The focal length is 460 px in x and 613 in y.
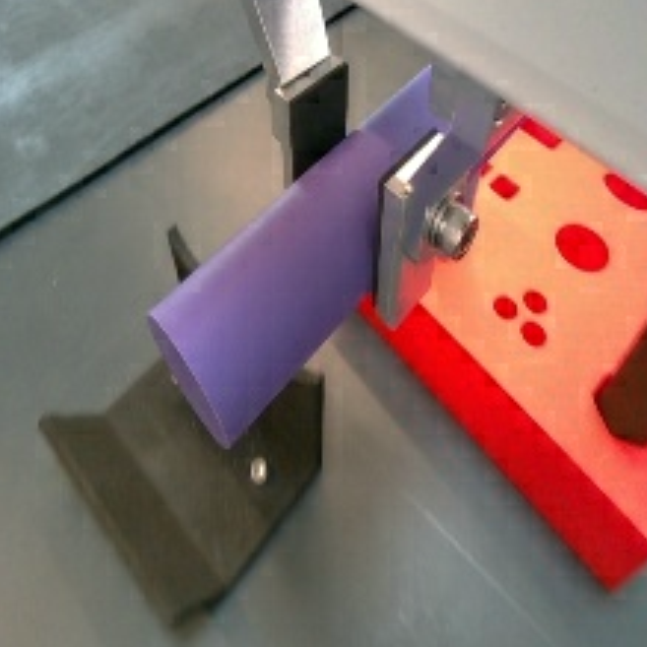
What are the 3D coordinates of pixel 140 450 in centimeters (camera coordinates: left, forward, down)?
(11.1, 27.9, 5.8)

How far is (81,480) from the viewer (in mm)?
238

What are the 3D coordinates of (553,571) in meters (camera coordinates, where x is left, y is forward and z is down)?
(-0.130, 0.252, 0.105)

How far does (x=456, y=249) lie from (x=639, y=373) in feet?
0.506

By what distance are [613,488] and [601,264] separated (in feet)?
0.428

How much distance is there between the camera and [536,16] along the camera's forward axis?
0.208 feet

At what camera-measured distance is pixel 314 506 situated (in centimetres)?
27.0

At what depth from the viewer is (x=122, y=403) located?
29.5 cm

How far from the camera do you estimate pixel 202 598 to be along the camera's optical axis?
22.6 cm

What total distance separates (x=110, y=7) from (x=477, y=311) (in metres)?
0.381

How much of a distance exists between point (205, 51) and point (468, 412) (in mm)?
367

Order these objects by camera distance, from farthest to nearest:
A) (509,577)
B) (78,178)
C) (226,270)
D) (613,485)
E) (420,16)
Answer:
(78,178) → (509,577) → (613,485) → (226,270) → (420,16)

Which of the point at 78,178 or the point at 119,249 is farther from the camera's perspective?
the point at 78,178

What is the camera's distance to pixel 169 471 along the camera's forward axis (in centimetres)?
27.3

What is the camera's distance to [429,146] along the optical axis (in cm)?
11.8

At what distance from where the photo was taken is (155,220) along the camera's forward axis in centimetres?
38.6

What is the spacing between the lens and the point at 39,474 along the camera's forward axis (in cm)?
27.9

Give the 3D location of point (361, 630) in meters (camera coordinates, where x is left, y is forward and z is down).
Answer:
(-0.020, 0.238, 0.121)

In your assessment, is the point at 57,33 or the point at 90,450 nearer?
the point at 90,450

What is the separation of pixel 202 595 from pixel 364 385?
5.53 inches

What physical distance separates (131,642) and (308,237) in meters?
0.201

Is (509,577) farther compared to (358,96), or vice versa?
(358,96)

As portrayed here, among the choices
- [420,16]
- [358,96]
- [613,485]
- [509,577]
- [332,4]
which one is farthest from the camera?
[332,4]
